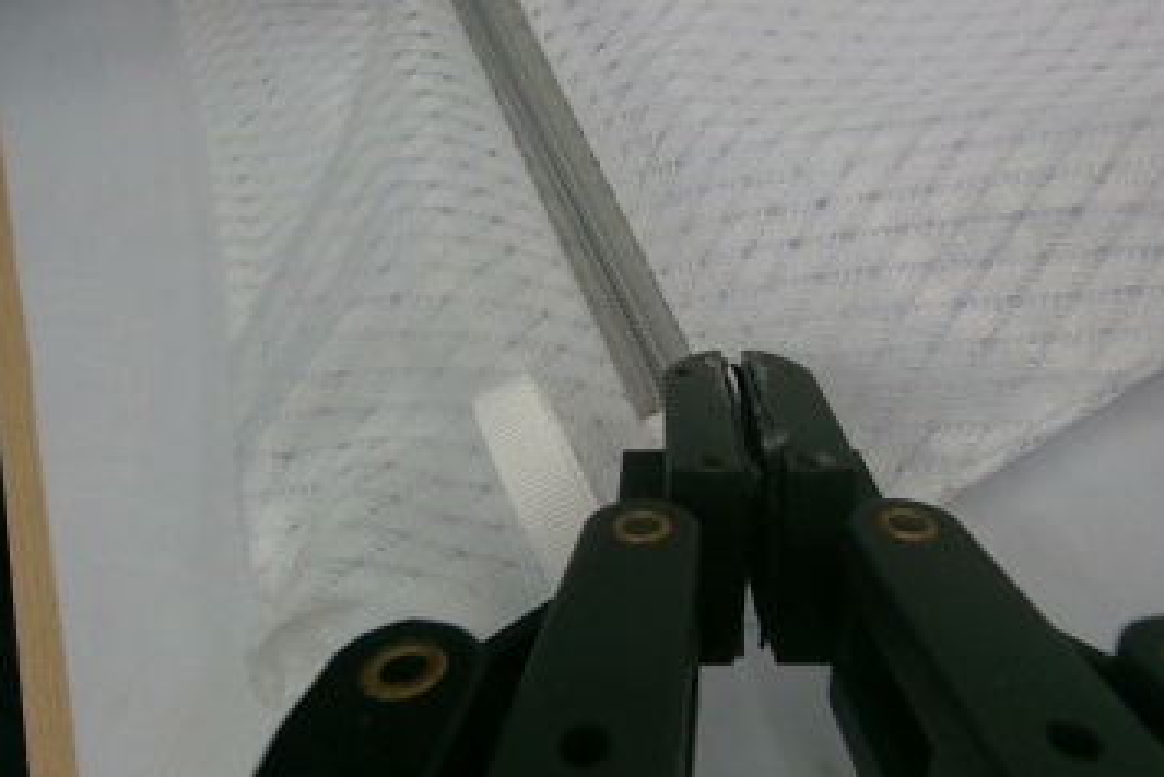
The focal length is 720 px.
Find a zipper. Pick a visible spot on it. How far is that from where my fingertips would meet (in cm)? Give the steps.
Where the fingertips would meet: pixel (747, 434), depth ~ 11.2 cm
Zipper: pixel (572, 198), depth ~ 13.2 cm
Forward = object depth - fingertip depth = 13.2 - 11.2 = 2.0 cm
Right of the fingertips ~ -3.1 cm
Down from the fingertips ~ -4.3 cm
Distance = sqrt(forward**2 + right**2 + down**2) = sqrt(2.0**2 + (-3.1)**2 + (-4.3)**2) = 5.7 cm
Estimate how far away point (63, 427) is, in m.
0.153
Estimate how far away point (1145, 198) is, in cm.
11.2
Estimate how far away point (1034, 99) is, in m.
0.124
